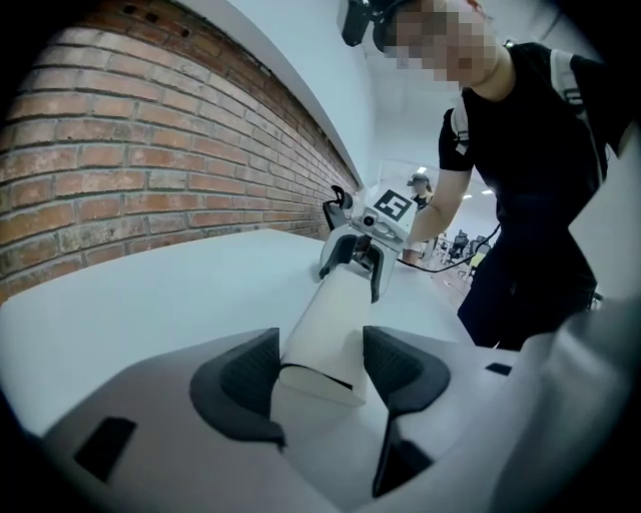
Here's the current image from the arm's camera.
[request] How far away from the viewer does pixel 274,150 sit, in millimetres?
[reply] The camera is 636 millimetres from pixel 274,150.
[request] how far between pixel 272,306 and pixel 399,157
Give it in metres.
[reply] Around 3.285 metres, point to point.
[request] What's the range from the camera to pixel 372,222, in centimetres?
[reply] Close to 24.7 centimetres.
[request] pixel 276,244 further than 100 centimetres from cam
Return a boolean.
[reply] False
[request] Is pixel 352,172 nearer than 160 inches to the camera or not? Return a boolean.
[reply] True
